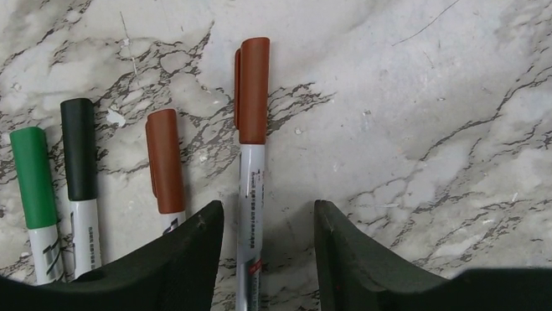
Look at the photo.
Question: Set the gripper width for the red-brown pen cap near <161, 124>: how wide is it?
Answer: 12 millimetres

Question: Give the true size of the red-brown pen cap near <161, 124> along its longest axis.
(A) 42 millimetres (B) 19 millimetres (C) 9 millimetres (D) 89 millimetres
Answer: (A) 42 millimetres

